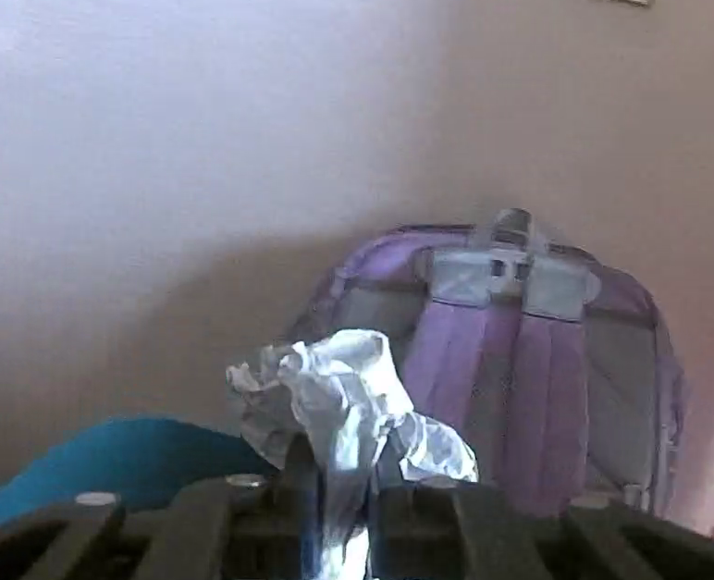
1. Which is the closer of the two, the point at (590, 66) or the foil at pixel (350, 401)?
foil at pixel (350, 401)
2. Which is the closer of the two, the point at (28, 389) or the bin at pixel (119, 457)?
bin at pixel (119, 457)
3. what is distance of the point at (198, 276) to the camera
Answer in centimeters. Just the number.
68.2
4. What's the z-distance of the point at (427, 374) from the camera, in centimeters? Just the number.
53.0
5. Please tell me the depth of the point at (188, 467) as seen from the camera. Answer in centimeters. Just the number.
41.9
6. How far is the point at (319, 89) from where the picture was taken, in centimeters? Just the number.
60.8
